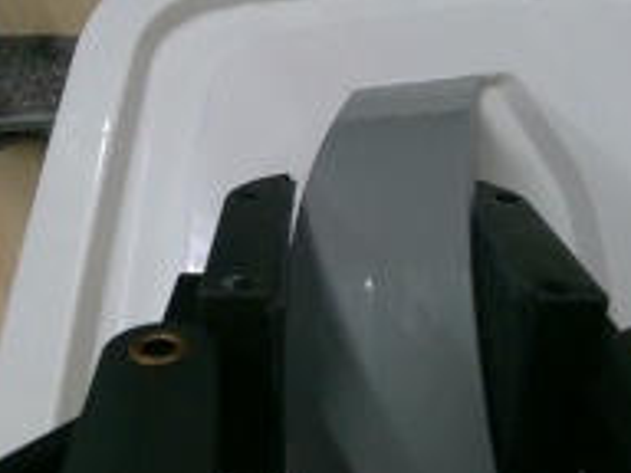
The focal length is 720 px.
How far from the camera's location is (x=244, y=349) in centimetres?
7.4

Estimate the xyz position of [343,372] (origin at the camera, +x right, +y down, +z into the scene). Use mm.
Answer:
(3, 14, 77)

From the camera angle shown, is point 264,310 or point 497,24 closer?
point 264,310

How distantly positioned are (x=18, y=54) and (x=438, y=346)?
42.6 cm

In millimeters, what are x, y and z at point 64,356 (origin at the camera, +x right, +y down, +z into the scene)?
(-41, 20, 118)

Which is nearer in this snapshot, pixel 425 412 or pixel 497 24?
pixel 425 412

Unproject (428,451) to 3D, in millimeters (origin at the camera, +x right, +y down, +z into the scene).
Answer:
(11, 21, 72)

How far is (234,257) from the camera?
3.17 inches

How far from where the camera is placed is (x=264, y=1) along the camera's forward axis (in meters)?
0.172

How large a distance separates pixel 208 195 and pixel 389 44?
55mm

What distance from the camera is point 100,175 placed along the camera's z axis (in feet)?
0.478

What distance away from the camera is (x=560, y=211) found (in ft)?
0.412

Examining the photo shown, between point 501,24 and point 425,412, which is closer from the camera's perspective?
point 425,412

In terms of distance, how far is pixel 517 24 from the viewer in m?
0.158

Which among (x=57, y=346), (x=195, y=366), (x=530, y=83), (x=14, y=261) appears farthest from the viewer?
(x=14, y=261)

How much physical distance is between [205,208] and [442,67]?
5.9 cm

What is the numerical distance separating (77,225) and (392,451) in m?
0.088

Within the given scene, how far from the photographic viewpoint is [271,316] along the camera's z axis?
0.242 ft

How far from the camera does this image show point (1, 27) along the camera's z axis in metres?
0.528

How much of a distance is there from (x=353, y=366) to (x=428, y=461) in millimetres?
12

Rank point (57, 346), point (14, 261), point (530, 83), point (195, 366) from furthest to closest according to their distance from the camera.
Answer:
point (14, 261)
point (530, 83)
point (57, 346)
point (195, 366)

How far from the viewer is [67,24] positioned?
1.718 feet

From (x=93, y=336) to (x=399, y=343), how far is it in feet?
0.235
